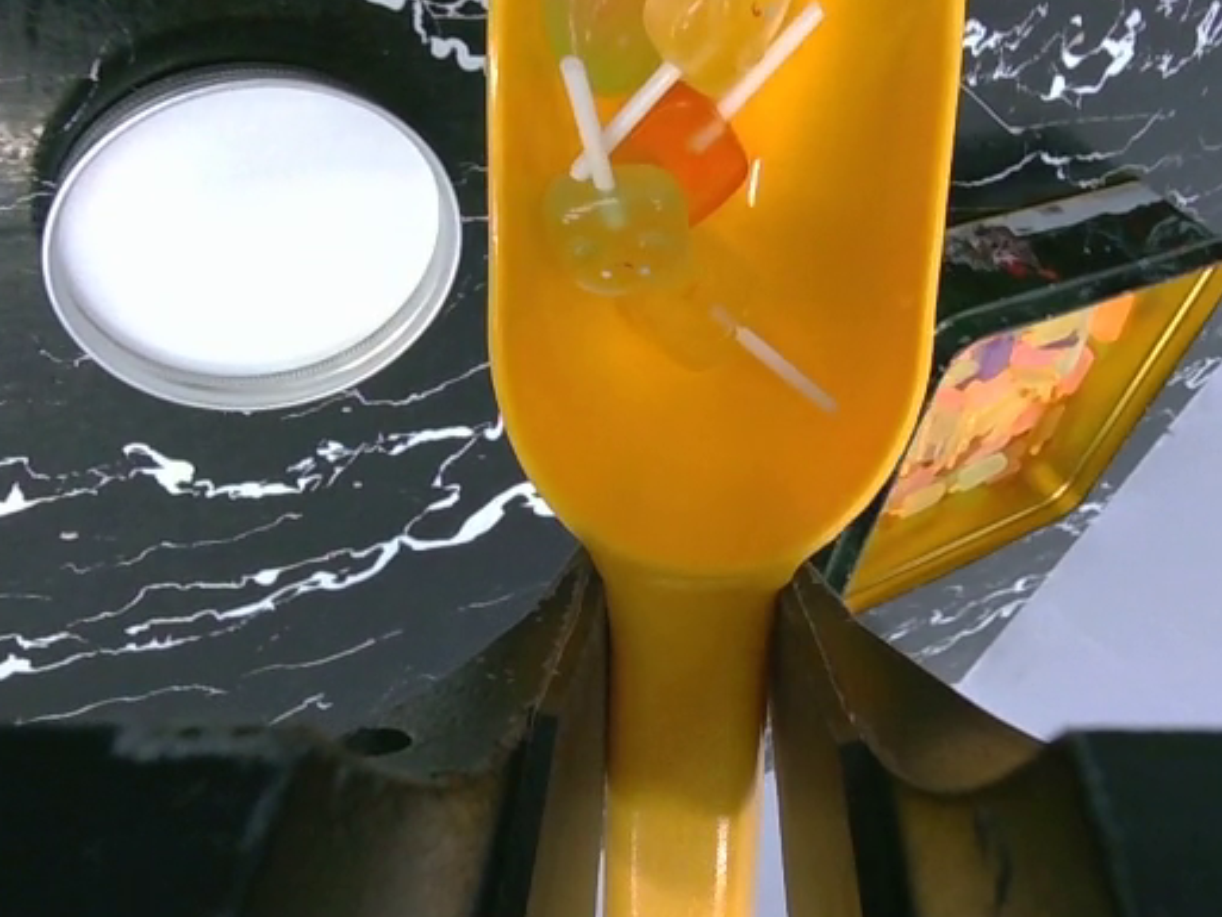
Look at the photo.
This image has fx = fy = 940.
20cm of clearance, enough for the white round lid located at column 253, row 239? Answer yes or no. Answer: Yes.
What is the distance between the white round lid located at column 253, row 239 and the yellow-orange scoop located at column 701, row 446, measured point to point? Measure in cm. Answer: 14.1cm.
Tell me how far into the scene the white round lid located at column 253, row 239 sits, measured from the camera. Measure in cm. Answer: 20.8cm.
